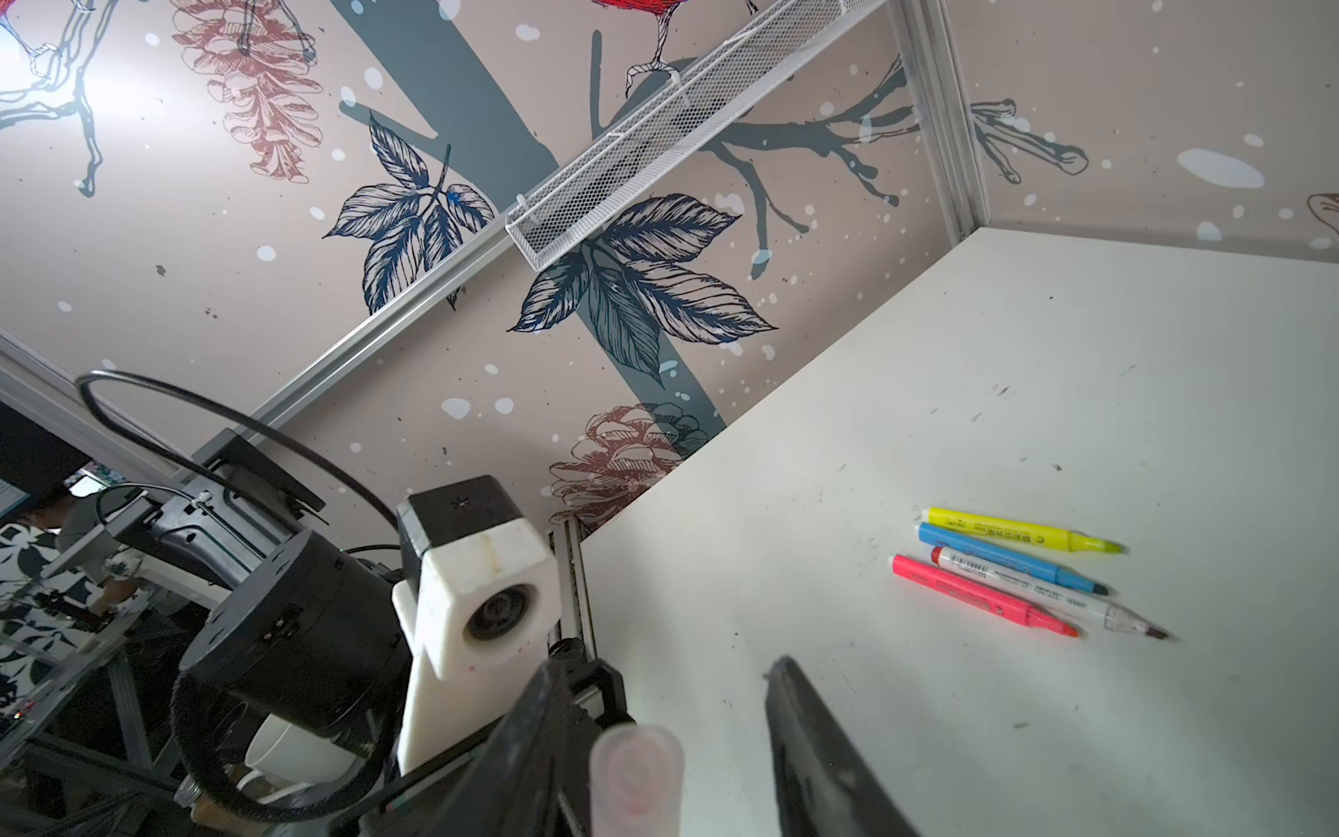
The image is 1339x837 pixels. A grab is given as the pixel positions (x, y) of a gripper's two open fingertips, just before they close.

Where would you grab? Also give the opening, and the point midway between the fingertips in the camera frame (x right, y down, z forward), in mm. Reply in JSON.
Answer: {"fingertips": [[988, 628], [1008, 517]], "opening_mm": 89, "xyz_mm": [247, 110, 351]}

